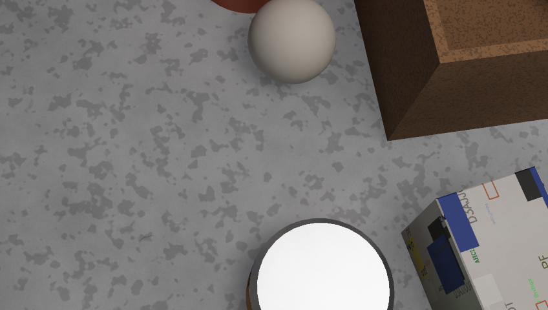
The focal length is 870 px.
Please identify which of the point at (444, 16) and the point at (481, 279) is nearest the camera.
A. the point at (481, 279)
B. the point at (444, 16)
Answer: A
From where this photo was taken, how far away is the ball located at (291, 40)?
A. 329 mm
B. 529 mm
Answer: B
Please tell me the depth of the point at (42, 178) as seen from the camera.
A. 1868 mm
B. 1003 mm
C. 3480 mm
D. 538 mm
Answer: D
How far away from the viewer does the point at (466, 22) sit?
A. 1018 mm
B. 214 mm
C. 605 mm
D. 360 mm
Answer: C
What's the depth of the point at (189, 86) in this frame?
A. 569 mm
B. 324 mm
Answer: A
